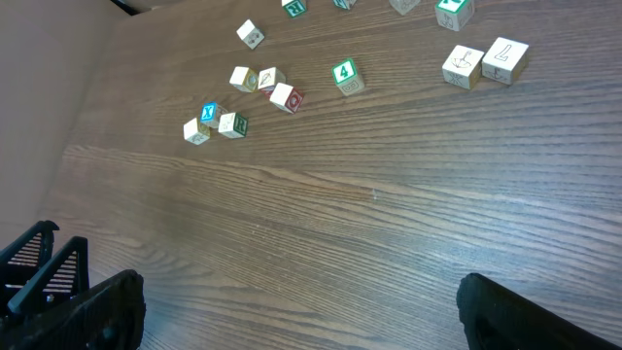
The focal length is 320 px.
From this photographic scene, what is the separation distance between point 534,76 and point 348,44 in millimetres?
230

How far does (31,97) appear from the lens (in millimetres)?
775

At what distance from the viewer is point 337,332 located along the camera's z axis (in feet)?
1.117

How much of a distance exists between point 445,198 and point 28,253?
49.2 cm

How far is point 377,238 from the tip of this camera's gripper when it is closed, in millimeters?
267

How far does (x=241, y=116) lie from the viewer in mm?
490

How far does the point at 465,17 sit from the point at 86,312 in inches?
16.52

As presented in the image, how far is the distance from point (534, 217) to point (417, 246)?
0.107m

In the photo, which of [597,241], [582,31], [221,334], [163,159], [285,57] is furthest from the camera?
[163,159]

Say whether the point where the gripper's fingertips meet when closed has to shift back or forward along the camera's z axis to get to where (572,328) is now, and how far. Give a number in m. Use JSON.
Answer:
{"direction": "back", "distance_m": 0.032}

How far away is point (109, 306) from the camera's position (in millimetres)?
80

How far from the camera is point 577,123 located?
11.17 inches

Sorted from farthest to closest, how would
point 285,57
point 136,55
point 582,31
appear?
point 136,55
point 285,57
point 582,31

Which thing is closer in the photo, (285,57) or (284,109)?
(284,109)

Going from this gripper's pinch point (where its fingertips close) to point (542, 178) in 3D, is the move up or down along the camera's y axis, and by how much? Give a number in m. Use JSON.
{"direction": "up", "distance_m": 0.030}

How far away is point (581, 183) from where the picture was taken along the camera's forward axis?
0.887 ft

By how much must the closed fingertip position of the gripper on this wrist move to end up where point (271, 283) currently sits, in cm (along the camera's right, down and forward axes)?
(-4.6, 10.5, 30.4)

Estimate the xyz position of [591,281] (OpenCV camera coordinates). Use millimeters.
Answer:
(227, 87, 251)

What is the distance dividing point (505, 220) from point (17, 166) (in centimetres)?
101.5

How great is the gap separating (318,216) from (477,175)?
7.19 inches

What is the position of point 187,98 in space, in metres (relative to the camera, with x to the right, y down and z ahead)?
(-0.233, -0.144, 0.605)

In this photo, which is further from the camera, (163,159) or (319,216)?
(163,159)

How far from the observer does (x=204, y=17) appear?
0.658m

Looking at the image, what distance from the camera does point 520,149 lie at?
301 millimetres

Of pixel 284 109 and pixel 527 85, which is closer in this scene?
pixel 527 85

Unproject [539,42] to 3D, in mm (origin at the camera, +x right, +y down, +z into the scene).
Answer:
(237, -134, 318)

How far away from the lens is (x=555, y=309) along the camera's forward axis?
0.257 meters
